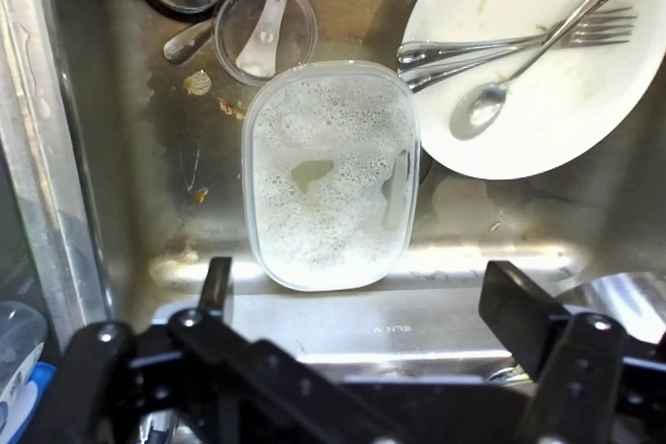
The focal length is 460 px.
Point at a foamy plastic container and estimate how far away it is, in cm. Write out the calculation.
Location: (334, 209)
Endpoints: (331, 61), (331, 291)
Size in the image = 291 − 61 = 230 px
Physical size ≈ 21.4 cm
Depth = focal length × physical size ÷ size in the image = 460 × 21.4 ÷ 230 = 42.8 cm
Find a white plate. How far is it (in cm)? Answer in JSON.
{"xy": [539, 126], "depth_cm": 42.7}
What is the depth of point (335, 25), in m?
0.39
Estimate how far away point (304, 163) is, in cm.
39.8
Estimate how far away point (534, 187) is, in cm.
47.7
